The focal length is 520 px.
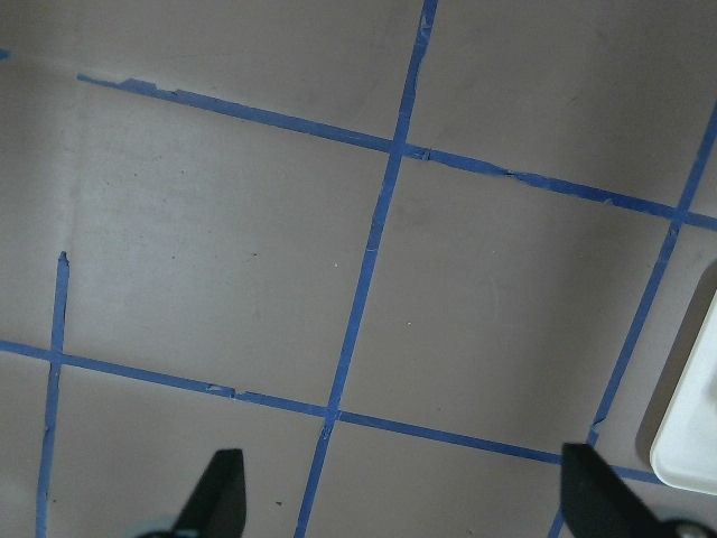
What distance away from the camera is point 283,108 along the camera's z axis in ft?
1.309

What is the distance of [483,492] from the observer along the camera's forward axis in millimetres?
489

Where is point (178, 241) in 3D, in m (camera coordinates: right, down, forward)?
(-0.153, -0.020, 0.424)

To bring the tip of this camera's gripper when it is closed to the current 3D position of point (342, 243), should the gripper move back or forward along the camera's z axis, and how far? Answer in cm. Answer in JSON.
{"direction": "forward", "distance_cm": 26.7}

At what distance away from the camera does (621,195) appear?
41.9 cm

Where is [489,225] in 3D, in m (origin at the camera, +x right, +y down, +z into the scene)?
(0.101, -0.033, 0.424)

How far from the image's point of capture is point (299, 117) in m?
0.401

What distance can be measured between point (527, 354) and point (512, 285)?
66 millimetres

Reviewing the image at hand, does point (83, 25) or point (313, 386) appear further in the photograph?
point (313, 386)

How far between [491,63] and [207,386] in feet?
1.171

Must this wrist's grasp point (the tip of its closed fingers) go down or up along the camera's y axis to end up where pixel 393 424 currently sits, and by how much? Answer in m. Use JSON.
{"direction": "down", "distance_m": 0.084}

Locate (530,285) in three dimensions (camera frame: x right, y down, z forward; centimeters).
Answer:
(14.0, 1.7, 43.8)

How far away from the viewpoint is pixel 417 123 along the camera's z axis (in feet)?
1.322

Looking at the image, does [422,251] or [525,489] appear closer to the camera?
[422,251]

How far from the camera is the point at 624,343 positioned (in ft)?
1.482

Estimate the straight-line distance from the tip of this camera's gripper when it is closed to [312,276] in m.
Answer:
0.284

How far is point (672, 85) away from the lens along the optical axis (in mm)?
398

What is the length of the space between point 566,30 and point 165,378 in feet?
1.420

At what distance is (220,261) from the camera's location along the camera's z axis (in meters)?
0.430

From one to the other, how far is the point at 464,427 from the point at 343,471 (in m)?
0.119

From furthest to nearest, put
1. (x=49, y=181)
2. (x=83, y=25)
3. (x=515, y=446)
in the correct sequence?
(x=515, y=446) → (x=49, y=181) → (x=83, y=25)

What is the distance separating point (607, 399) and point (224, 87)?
0.420m

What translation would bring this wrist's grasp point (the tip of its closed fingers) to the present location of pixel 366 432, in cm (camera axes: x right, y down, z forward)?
(-0.9, 9.2, 31.2)

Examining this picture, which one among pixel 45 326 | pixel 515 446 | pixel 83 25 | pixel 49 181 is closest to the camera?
pixel 83 25

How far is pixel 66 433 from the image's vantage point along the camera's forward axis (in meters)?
0.469

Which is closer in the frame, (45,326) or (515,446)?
(45,326)

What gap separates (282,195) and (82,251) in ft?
0.567
